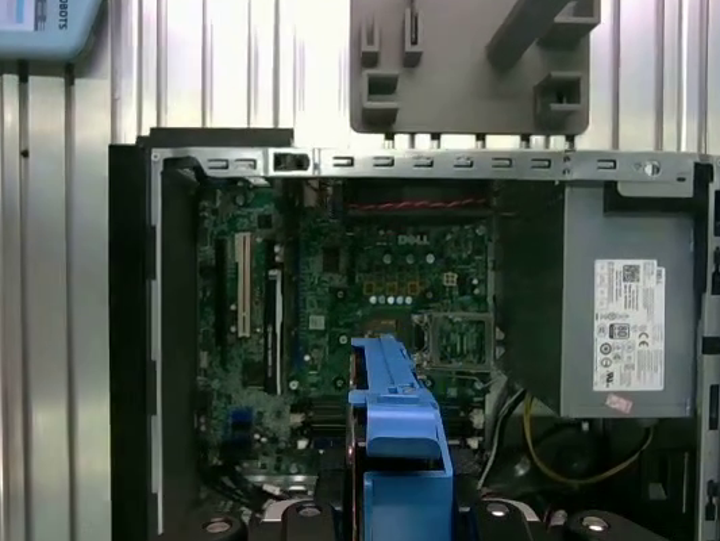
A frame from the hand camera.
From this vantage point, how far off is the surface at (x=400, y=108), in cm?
approx. 46.1cm
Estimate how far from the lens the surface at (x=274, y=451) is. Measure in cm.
approx. 45.3cm
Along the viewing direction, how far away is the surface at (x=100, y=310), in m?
approx. 0.468m
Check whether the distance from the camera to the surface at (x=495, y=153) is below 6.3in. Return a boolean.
false
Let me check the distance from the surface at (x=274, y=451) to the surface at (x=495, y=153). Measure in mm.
approx. 306mm
